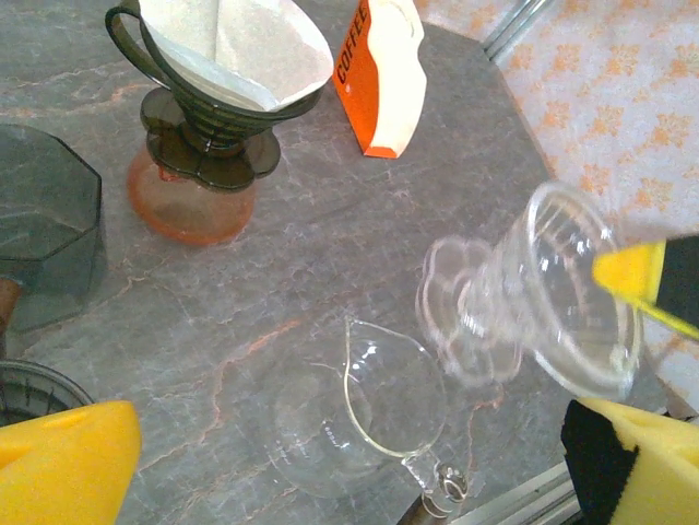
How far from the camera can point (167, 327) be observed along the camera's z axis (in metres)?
0.319

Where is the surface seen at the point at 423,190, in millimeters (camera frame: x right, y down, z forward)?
(99, -91, 539)

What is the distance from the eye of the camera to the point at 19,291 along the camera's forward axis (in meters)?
0.223

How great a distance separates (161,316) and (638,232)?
2.313 feet

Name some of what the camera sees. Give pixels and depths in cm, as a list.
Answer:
- coffee filters (382, 77): 45.3 cm

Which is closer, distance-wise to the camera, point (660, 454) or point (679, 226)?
point (660, 454)

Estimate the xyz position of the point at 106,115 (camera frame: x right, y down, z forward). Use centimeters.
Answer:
(-20.8, -12.9, 37.2)

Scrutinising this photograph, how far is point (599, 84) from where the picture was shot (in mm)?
709

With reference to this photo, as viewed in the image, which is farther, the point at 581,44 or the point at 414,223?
the point at 581,44

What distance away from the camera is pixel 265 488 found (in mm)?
303

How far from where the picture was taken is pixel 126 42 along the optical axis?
0.813 feet

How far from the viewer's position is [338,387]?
14.34 inches

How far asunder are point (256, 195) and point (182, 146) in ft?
0.425

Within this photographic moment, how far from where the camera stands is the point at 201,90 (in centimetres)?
22.5

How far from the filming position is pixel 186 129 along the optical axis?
28.7cm

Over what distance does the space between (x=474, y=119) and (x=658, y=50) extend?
27.9 centimetres

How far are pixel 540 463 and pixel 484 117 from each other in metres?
0.521

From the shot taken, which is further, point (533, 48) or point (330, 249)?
point (533, 48)
